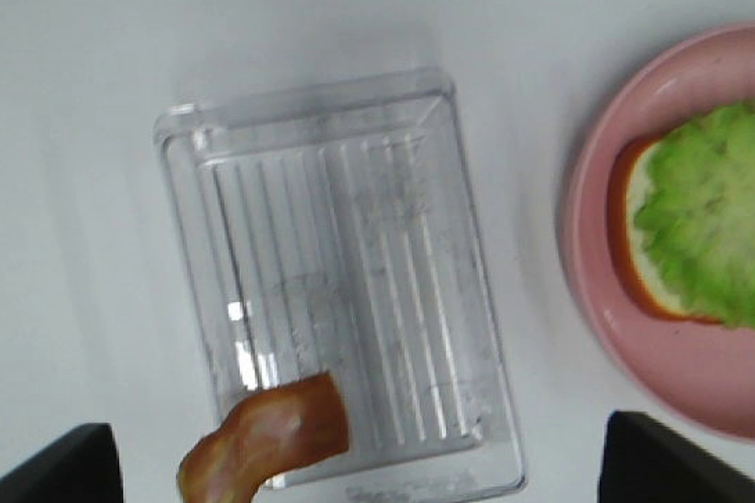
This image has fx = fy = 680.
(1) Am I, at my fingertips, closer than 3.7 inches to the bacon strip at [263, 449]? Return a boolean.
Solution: false
